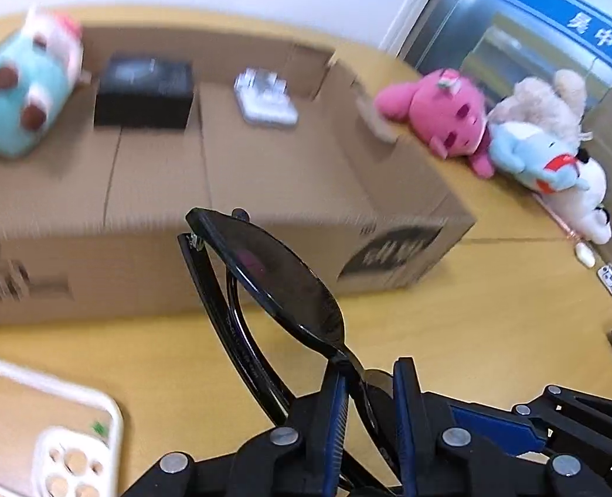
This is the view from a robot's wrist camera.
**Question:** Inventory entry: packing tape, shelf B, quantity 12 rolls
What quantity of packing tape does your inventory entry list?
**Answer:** 12 rolls

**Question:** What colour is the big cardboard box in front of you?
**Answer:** Brown

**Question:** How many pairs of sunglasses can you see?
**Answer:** There is one pair of sunglasses.

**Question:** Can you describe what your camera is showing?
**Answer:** A gripper is holding dark sunglasses over a wooden table, with an open cardboard box holding a few items behind them and some soft toys off to the right.

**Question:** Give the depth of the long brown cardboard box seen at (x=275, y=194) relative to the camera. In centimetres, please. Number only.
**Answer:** 32.4

